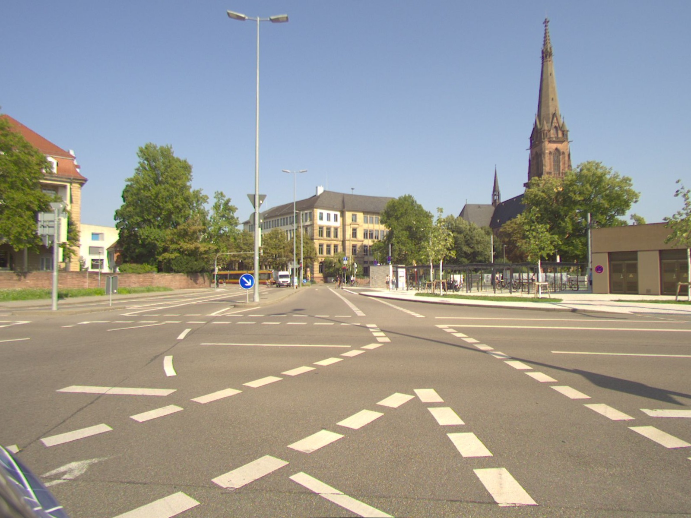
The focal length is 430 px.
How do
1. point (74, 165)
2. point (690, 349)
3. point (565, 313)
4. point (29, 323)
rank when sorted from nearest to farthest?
point (690, 349), point (29, 323), point (565, 313), point (74, 165)

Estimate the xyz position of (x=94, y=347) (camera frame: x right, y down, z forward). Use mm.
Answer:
(-4803, 1654, 8429)

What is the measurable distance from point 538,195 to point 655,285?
54645mm

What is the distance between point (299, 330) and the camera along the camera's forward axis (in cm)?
1053

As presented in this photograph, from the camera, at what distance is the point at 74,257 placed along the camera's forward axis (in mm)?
52013

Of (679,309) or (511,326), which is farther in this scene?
(679,309)

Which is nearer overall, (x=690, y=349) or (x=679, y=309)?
(x=690, y=349)

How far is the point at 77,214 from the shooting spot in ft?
206

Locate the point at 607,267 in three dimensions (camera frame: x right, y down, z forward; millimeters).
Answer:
(18152, 593, 29215)

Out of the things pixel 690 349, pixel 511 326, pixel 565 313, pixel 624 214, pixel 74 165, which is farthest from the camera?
pixel 624 214

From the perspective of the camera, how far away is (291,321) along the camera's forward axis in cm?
1218

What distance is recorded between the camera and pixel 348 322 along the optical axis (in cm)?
1197

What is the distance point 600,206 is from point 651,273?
155 feet

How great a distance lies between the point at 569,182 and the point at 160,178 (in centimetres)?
6869

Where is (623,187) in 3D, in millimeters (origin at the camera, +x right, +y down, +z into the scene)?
(44034, -10946, 66621)

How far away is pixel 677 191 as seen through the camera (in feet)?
67.0

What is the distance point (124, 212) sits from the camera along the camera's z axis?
8145 cm

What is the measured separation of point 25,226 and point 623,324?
52701 millimetres

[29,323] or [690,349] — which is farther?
[29,323]

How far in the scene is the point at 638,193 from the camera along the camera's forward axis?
6933cm

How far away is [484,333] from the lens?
9.53 meters

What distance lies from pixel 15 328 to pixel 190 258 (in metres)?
56.3

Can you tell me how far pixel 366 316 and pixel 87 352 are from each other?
7745mm
